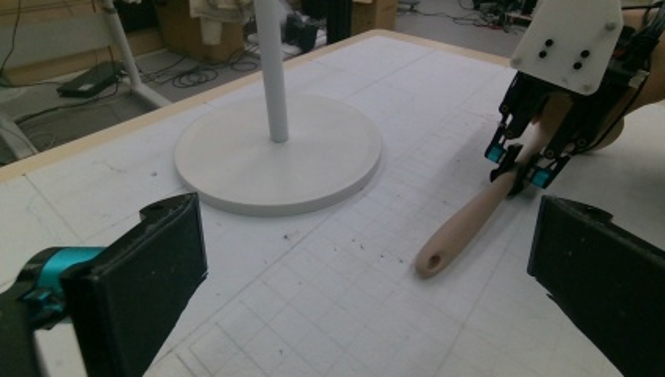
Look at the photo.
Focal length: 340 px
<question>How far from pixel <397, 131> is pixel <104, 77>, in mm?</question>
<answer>2107 mm</answer>
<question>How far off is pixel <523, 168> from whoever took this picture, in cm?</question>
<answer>29.8 cm</answer>
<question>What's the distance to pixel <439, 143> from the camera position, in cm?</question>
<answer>37.3 cm</answer>
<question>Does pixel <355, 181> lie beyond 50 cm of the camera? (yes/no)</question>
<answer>no</answer>
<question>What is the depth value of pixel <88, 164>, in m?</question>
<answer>0.338 m</answer>
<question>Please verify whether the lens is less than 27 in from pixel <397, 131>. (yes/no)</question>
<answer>yes</answer>
